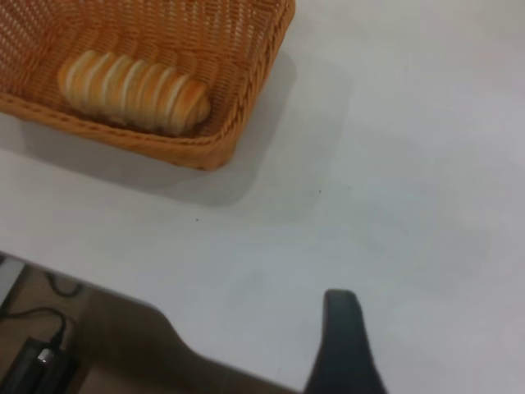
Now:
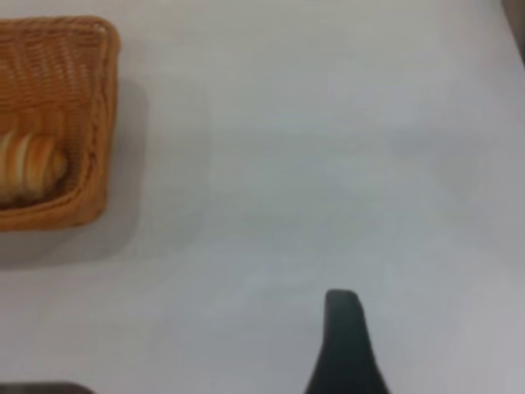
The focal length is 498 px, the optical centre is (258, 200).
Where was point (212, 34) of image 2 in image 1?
[376, 30]
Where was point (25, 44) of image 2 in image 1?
out of view
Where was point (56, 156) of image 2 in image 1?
[203, 101]
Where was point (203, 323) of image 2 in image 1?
[284, 297]
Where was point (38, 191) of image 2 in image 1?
[179, 127]
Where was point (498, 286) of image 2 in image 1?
out of view
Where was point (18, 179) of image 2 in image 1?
[166, 111]
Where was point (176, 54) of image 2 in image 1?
[336, 40]
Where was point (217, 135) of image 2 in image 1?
[352, 127]
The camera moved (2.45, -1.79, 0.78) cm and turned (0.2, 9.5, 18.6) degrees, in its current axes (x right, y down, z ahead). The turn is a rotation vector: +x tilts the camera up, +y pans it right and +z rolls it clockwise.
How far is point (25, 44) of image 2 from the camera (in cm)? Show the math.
Same point in image 1: out of view, so can't triangulate
Estimated depth ≈ 45.5 cm
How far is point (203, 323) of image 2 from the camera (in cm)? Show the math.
Same point in image 1: (284, 297)
Lens distortion: small
Without the rotation = (284, 297) rotated by (-0.2, -9.5, -18.6) degrees = (233, 299)
Disparity in x = 233 − 203 = 30 px
Pixels from centre = 233 − 258 = -25 px
Depth = (focal length × move right − pixels from centre × move ahead) / disparity = (498 × 2.45 − (-25) × 0.78) / 30 = (1220.1 − (-19.5)) / 30 = 1239.6 / 30 = 41.3 cm
